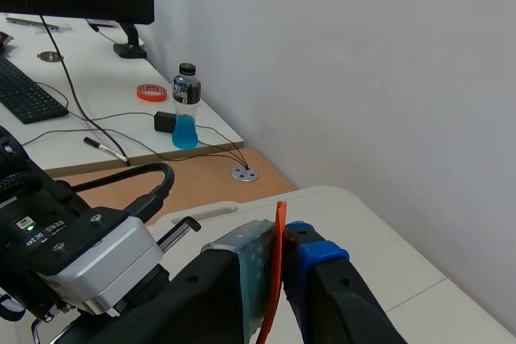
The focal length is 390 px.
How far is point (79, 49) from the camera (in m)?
1.37
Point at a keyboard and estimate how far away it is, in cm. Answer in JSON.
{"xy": [30, 104], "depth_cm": 102.3}
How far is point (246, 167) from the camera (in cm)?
108.6
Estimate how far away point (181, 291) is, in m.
0.08
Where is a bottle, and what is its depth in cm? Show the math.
Location: (186, 89)
Opposite edges: (185, 148), (187, 63)
Size in pixels = √((187 − 185)² + (148 − 63)²) = 85 px
Actual size ≈ 22.3 cm
Distance from the camera = focal length × actual size ÷ size in pixels = 390 × 22.3 ÷ 85 = 102.3 cm
